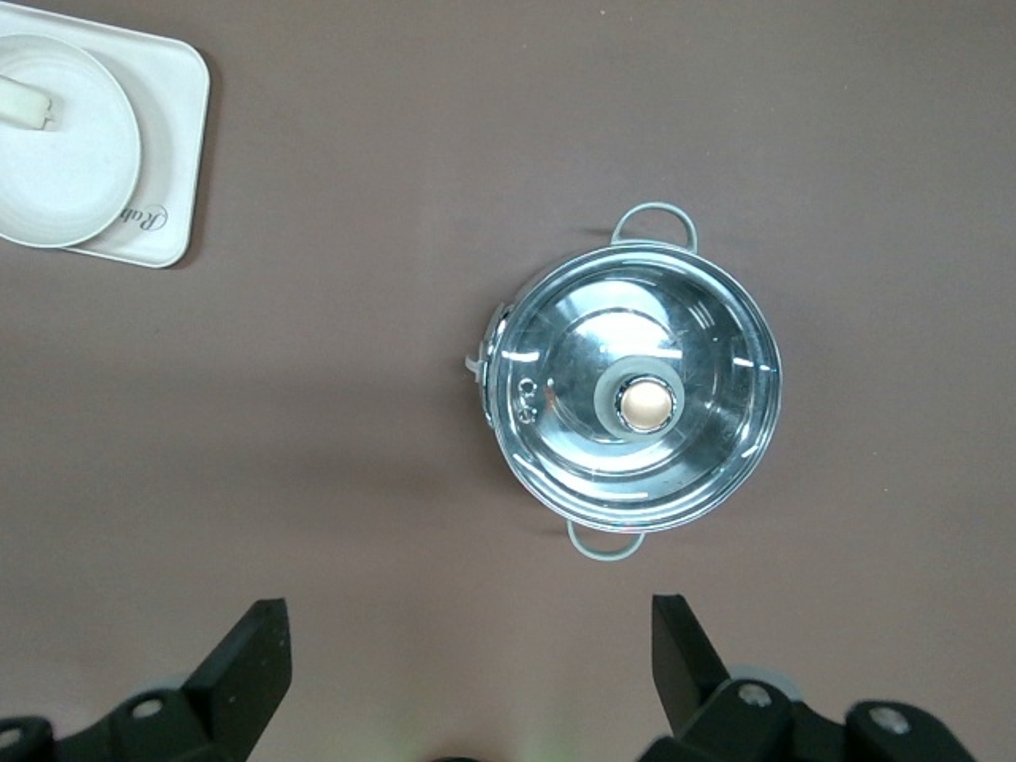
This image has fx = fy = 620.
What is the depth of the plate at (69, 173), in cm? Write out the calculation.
Actual size ~ 19.3 cm
Edge pixels: (70, 45), (70, 245)
Size in pixels = 245 - 45 = 200 px
Distance = focal length * actual size / size in pixels = 620 * 19.3 / 200 = 59.8 cm
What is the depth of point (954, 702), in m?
0.68
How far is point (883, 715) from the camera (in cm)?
9.6
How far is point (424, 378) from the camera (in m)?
0.64
